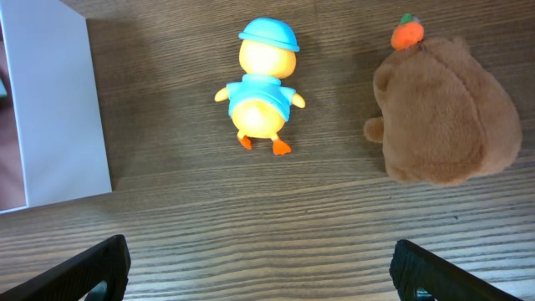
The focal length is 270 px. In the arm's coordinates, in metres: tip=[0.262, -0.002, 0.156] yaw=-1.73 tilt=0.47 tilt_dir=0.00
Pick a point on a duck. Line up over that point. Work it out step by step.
Duck: at (262, 99)
Spot straight below the gripper: (279, 191)
Offset right in the image ≈ -0.013 m
Offset up in the image ≈ 0.079 m
Image right, in the arm's axes = (cos(yaw), sin(yaw)) = (cos(-1.73), sin(-1.73)) = (-0.159, -0.987)
Image up, in the arm's axes = (-sin(yaw), cos(yaw)) = (0.987, -0.159)
Move = offset right · image right + offset up · image up = -0.013 · (-0.159, -0.987) + 0.079 · (0.987, -0.159) = (0.080, 0.000) m
Goal = tip + move = (0.262, -0.002) + (0.080, 0.000) = (0.342, -0.002) m
Length of the move = √(0.080² + 0.000²) = 0.080 m
Lined up before moving (within 0.02 m)? 0.080 ≥ 0.02, so no
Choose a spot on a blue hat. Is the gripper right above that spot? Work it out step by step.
Blue hat: at (266, 30)
Spot straight below the gripper: (279, 191)
Offset right in the image ≈ -0.010 m
Offset up in the image ≈ 0.137 m
Image right, in the arm's axes = (cos(yaw), sin(yaw)) = (cos(-1.73), sin(-1.73)) = (-0.159, -0.987)
Image up, in the arm's axes = (-sin(yaw), cos(yaw)) = (0.987, -0.159)
Move = offset right · image right + offset up · image up = -0.010 · (-0.159, -0.987) + 0.137 · (0.987, -0.159) = (0.137, -0.012) m
Goal = tip + move = (0.262, -0.002) + (0.137, -0.012) = (0.399, -0.014) m
Length of the move = √(0.137² + (-0.012)²) = 0.138 m
Lined up (within 0.02 m)? 0.138 ≥ 0.02, so no
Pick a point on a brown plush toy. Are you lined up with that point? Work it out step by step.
Brown plush toy: at (446, 130)
Spot straight below the gripper: (279, 191)
Offset right in the image ≈ 0.109 m
Offset up in the image ≈ 0.050 m
Image right, in the arm's axes = (cos(yaw), sin(yaw)) = (cos(-1.73), sin(-1.73)) = (-0.159, -0.987)
Image up, in the arm's axes = (-sin(yaw), cos(yaw)) = (0.987, -0.159)
Move = offset right · image right + offset up · image up = 0.109 · (-0.159, -0.987) + 0.050 · (0.987, -0.159) = (0.032, -0.116) m
Goal = tip + move = (0.262, -0.002) + (0.032, -0.116) = (0.294, -0.118) m
Length of the move = √(0.032² + (-0.116)²) = 0.120 m
Lined up (within 0.02 m)? 0.120 ≥ 0.02, so no
